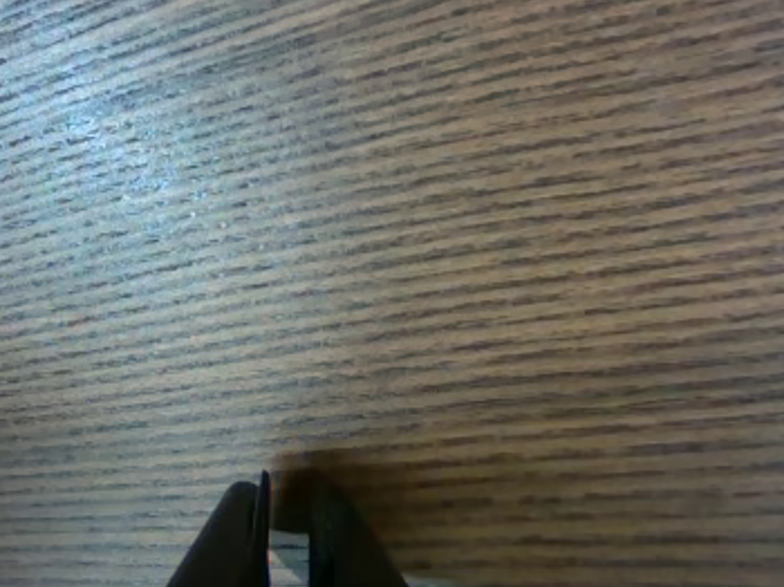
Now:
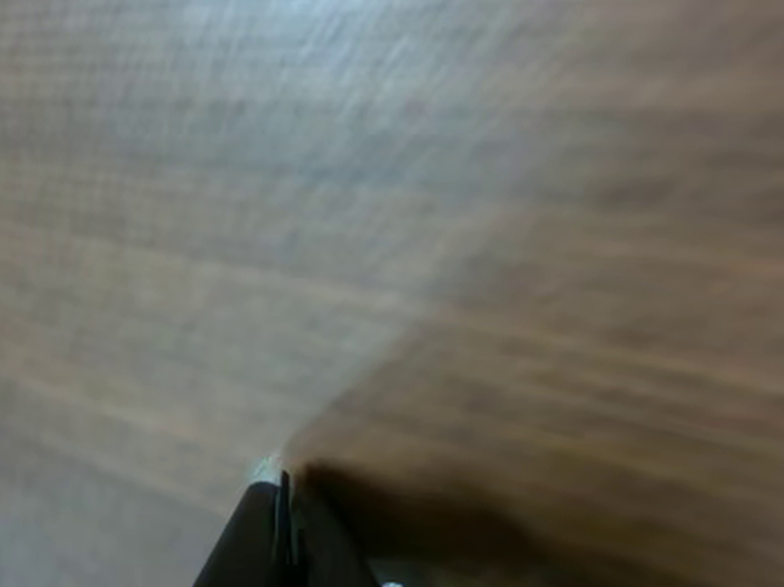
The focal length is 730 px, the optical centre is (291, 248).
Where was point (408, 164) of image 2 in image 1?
[99, 445]
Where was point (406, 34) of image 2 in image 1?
[77, 364]
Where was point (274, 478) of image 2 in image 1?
on the gripper
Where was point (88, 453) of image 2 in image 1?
out of view
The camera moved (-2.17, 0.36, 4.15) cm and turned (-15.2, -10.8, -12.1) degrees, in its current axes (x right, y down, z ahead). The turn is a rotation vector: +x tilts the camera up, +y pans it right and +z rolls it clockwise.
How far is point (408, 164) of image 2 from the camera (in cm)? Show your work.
Same point in image 1: (99, 445)
Lens distortion: small
Without the rotation = (99, 445) rotated by (15.2, 10.8, 12.1) degrees = (229, 217)
Parallax in x = 229 − 408 = -179 px
Pixels from centre = 229 − 291 = -62 px
Depth = (focal length × move right − pixels from centre × move ahead) / parallax = (730 × (-2.17) − (-62) × 4.15) / (-179) = (-1584.1 − (-257.3)) / (-179) = -1326.8 / (-179) = 7.4 cm
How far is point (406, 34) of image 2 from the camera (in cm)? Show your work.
Same point in image 1: (77, 364)
Lens distortion: small
Without the rotation = (77, 364) rotated by (15.2, 10.8, 12.1) degrees = (221, 138)
Parallax in x = 221 − 406 = -185 px
Pixels from centre = 221 − 291 = -70 px
Depth = (focal length × move right − pixels from centre × move ahead) / parallax = (730 × (-2.17) − (-70) × 4.15) / (-185) = (-1584.1 − (-290.5)) / (-185) = -1293.6 / (-185) = 7.0 cm
